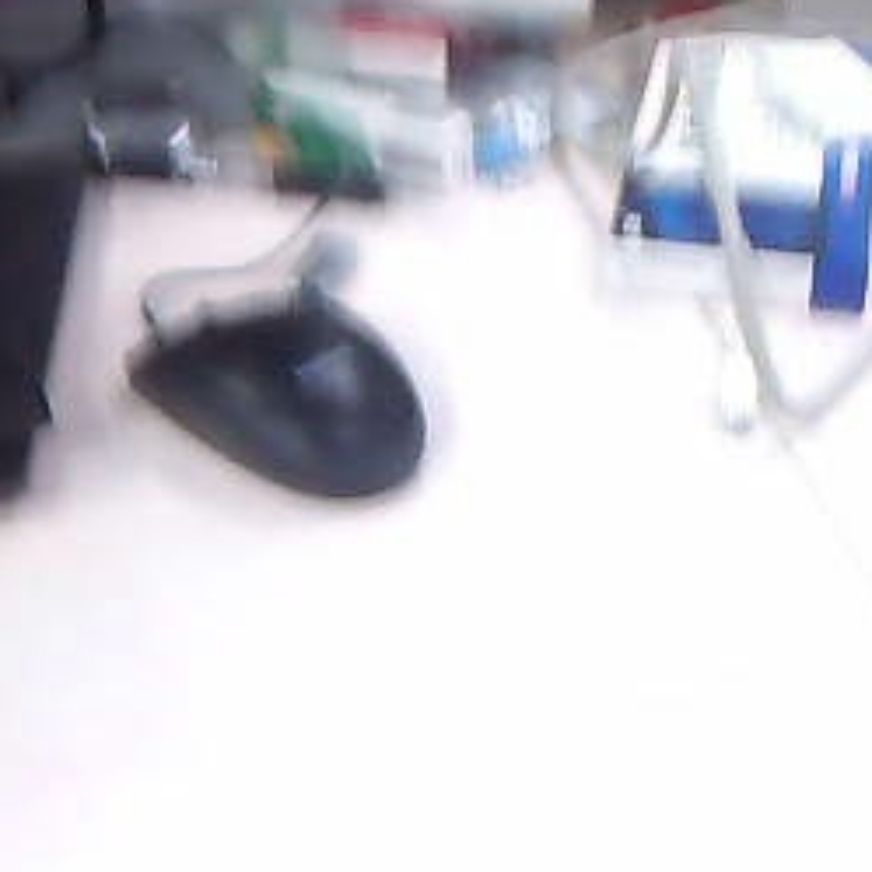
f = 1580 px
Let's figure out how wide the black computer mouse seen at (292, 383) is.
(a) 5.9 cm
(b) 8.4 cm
a
